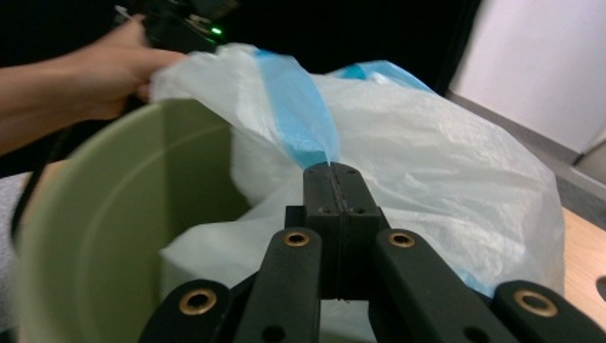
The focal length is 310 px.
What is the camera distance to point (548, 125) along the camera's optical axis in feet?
4.935

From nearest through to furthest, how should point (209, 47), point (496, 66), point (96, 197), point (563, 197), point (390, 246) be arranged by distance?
point (390, 246) < point (96, 197) < point (209, 47) < point (563, 197) < point (496, 66)

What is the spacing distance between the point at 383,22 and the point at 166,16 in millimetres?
1396

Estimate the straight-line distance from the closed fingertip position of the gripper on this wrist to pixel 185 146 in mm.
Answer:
144

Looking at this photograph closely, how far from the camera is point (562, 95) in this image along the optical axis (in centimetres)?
141.1

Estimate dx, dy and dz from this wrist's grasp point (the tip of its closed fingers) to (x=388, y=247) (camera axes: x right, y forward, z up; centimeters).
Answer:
(1.0, -4.5, -1.0)

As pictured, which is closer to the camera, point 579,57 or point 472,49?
point 579,57

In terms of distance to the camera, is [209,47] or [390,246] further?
[209,47]

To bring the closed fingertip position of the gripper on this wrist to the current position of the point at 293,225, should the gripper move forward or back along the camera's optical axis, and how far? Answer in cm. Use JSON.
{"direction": "back", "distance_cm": 2.5}

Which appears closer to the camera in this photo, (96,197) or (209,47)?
(96,197)

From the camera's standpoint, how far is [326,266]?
0.081 metres

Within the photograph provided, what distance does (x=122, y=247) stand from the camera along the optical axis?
180 millimetres

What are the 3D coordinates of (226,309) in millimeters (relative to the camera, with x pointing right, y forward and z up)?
(-13, 54, -24)

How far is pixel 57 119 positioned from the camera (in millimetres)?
261

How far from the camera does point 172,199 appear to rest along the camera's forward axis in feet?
0.727

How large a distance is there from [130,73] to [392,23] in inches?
55.42

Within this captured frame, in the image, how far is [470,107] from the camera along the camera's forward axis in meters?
1.766

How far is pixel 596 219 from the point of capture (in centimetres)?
122.7

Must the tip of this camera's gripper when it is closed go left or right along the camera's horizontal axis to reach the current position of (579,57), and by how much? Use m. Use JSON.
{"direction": "right", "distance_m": 1.174}

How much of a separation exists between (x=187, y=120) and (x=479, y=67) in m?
1.836

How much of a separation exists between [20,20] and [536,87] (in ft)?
6.475

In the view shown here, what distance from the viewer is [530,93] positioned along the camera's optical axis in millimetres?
1507

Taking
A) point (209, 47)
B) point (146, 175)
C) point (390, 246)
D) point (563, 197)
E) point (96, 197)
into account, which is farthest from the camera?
point (563, 197)

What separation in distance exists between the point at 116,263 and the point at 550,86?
1835 mm

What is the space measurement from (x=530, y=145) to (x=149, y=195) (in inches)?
73.05

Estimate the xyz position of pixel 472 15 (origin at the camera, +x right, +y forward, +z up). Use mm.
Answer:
(775, 1406, 712)

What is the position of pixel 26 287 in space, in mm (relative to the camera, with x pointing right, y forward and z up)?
(-100, 112, -42)
